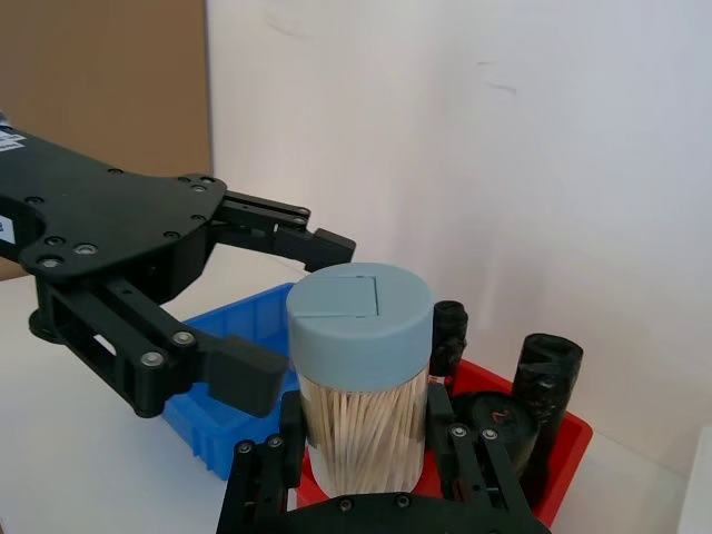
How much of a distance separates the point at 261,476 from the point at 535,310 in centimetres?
45.5

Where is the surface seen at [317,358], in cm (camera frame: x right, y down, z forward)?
(-1.1, 2.7, 12.9)

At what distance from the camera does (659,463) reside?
46.7cm

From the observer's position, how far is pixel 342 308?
5.27 inches

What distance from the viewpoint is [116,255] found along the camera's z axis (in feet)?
0.413

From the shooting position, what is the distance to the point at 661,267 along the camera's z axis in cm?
41.9

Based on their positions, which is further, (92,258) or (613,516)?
(613,516)

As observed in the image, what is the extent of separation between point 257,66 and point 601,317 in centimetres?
62.7

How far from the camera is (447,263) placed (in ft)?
1.910

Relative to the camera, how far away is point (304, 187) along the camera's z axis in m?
0.727

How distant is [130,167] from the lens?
77.4 cm

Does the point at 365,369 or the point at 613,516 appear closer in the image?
the point at 365,369

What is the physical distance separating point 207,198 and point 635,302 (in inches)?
17.40

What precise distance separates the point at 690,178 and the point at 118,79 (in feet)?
2.591

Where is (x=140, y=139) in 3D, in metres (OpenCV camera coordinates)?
(-0.377, -0.226, 0.768)

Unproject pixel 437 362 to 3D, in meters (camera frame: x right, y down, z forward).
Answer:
(0.077, 0.087, 0.405)

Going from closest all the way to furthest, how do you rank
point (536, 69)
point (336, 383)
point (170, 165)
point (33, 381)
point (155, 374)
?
point (155, 374)
point (336, 383)
point (536, 69)
point (33, 381)
point (170, 165)

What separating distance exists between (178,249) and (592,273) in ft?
1.463

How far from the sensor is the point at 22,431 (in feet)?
1.421

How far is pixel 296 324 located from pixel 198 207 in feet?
0.213

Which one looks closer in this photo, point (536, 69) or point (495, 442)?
point (495, 442)

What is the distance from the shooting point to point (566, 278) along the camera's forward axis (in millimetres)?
483

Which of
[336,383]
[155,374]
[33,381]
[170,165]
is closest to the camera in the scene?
[155,374]
